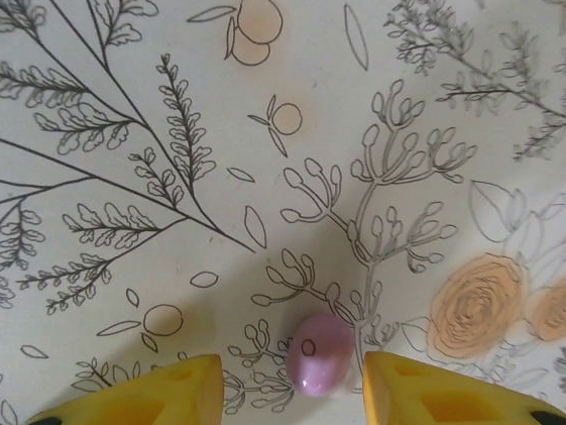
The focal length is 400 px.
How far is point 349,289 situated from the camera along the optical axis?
0.107 metres

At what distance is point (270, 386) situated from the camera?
0.110 metres

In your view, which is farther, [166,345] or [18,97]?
[166,345]

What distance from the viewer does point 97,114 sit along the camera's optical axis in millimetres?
76

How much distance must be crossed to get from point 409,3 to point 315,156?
4.0 cm

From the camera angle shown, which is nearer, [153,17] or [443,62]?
[153,17]

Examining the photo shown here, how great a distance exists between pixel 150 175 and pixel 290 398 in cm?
7.5

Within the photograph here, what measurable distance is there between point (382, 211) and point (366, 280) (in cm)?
2.0

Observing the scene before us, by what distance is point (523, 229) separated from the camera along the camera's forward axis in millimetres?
121

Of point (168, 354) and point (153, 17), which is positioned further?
point (168, 354)

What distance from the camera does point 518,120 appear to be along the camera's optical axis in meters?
0.107

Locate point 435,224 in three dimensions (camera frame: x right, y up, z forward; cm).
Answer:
(4.3, -0.3, 10.9)

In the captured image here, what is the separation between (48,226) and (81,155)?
16 millimetres

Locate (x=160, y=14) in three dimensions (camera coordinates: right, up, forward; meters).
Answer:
(-0.023, 0.037, 0.074)

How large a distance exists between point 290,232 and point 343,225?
0.014 metres

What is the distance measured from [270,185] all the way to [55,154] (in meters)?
0.044

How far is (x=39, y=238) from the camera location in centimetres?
7.9

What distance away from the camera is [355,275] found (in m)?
0.106

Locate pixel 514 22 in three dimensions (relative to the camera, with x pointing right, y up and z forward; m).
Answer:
(0.057, 0.047, 0.097)

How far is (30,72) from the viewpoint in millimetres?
71

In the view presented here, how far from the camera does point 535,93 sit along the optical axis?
0.106 m
